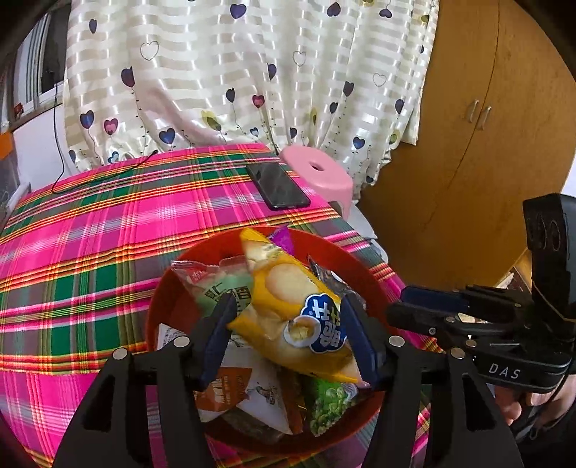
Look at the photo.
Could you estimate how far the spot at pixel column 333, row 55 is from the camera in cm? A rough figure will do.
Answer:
The spot at pixel column 333, row 55 sits about 49 cm away.
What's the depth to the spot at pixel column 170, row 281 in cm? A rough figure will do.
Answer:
Roughly 17 cm from the viewpoint.
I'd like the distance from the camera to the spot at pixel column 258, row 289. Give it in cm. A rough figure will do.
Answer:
Its depth is about 12 cm.
